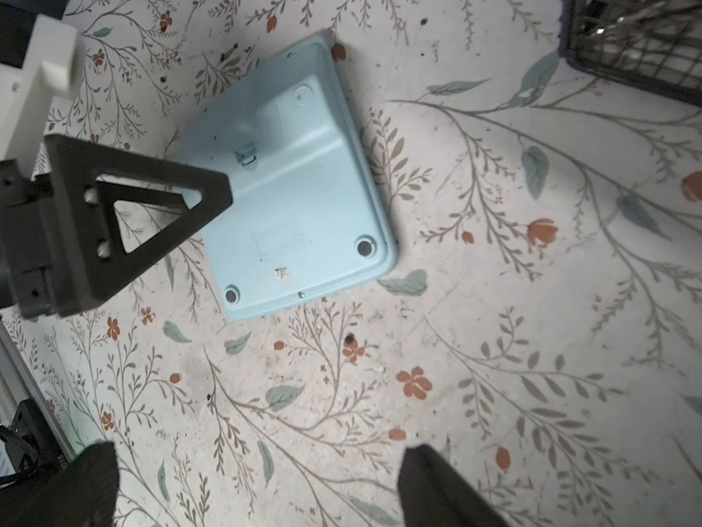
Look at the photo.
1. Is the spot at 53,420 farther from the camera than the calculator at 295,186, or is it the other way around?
spot at 53,420
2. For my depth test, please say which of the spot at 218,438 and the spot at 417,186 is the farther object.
spot at 218,438
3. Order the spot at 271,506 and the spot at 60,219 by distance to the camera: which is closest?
spot at 60,219
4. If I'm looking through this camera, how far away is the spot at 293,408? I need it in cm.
25.2
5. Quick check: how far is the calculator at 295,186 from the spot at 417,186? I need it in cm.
6.7
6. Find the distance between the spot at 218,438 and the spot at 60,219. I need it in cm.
19.7
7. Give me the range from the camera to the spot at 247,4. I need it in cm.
25.9
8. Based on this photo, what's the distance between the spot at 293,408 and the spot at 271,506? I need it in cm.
6.5
